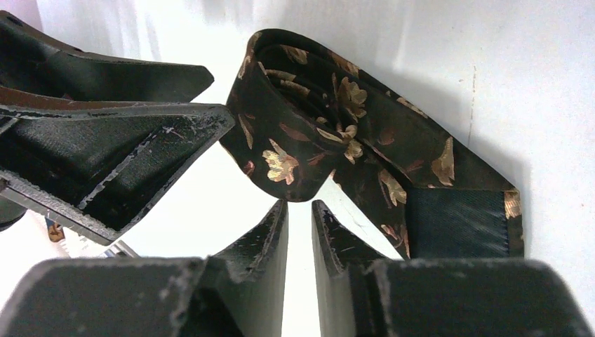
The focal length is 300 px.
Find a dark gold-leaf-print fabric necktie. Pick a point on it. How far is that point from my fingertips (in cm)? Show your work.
Where the fingertips would meet: at (298, 205), depth ≈ 14.9 cm
Dark gold-leaf-print fabric necktie: at (313, 83), depth ≈ 19.5 cm
Forward = object depth - fingertip depth = 19.5 - 14.9 = 4.6 cm
Right of the fingertips ≈ 0.9 cm
Down from the fingertips ≈ -7.3 cm
Distance = √(forward² + right² + down²) = √(4.6² + 0.9² + (-7.3)²) = 8.7 cm
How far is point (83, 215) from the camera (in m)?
0.132
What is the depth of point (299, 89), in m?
0.194
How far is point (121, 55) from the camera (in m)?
0.363
